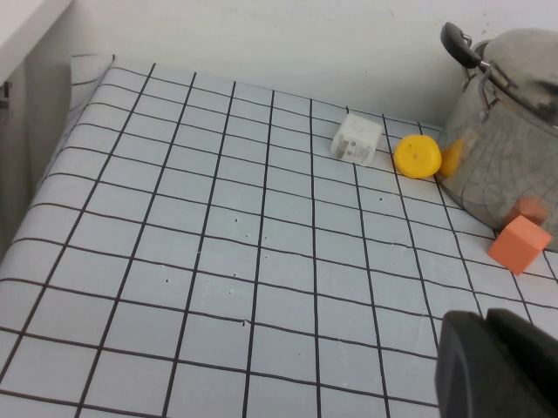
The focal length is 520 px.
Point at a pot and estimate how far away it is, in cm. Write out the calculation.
Position in the image: (499, 137)
Opposite edges: (497, 37), (497, 229)
Span in pixels = 229 - 37 = 192 px
True span ≈ 19.4 cm
Distance from the camera = focal length × true span / span in pixels = 520 × 19.4 / 192 = 52.5 cm
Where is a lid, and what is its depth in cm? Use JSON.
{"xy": [521, 56], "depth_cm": 49.3}
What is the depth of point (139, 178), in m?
0.453
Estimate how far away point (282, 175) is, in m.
0.510
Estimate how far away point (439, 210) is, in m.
0.535
